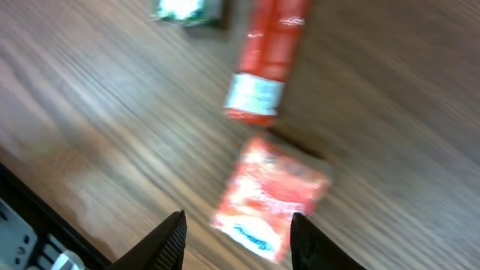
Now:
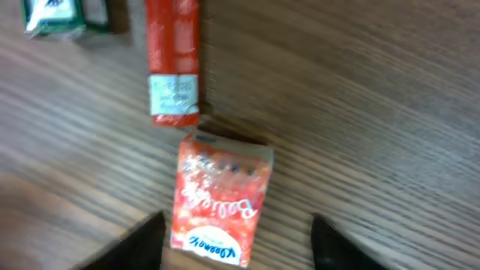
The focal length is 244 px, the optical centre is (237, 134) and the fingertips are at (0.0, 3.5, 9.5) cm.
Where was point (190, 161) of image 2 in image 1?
[255, 157]
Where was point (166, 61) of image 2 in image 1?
[258, 65]
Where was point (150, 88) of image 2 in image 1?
[233, 84]
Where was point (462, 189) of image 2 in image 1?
out of view
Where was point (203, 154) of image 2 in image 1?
[271, 154]
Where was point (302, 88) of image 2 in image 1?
[373, 118]
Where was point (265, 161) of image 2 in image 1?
[325, 175]
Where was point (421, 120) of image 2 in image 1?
out of view
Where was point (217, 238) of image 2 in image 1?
[260, 231]
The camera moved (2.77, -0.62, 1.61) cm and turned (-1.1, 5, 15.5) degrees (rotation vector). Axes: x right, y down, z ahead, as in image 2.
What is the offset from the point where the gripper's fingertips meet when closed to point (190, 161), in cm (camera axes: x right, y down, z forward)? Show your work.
In image 1: (255, 157)
Lens distortion: small
With the camera's turn undone = (255, 157) rotated by (1.1, -5, -15.5) degrees = (239, 150)
Disparity in x = 239 - 190 = 49 px
Pixels from centre = 239 - 237 = 2 px
Depth = (focal length × move right - pixels from centre × move ahead) / disparity = (244 × 2.77 - 2 × 1.61) / 49 = (675.88 - 3.22) / 49 = 672.66 / 49 = 13.7 cm
Right of the camera = (x - centre x) × depth / focal length = (190 - 237) × 13.7 / 244 = -2.6 cm
Down from the camera = (y - centre y) × depth / focal length = (161 - 134) × 13.7 / 244 = 1.5 cm
Offset = (right, down, depth) - fingertips = (-2.6, 1.5, 13.7) - (0.0, 3.5, 9.5) = (-2.6, -2.0, 4.2) cm
Would closing now pinch that exact spot? no
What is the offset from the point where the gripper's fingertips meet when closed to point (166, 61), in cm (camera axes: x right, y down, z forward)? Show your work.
In image 1: (258, 65)
Lens distortion: small
With the camera's turn undone = (258, 65) rotated by (1.1, -5, -15.5) degrees = (217, 60)
Disparity in x = 217 - 166 = 51 px
Pixels from centre = 217 - 237 = -20 px
Depth = (focal length × move right - pixels from centre × move ahead) / disparity = (244 × 2.77 - (-20) × 1.61) / 51 = (675.88 - (-32.2)) / 51 = 708.08 / 51 = 13.9 cm
Right of the camera = (x - centre x) × depth / focal length = (166 - 237) × 13.9 / 244 = -4.0 cm
Down from the camera = (y - centre y) × depth / focal length = (61 - 134) × 13.9 / 244 = -4.2 cm
Offset = (right, down, depth) - fingertips = (-4.0, -4.2, 13.9) - (0.0, 3.5, 9.5) = (-4.0, -7.7, 4.4) cm
Would closing now pinch that exact spot? no
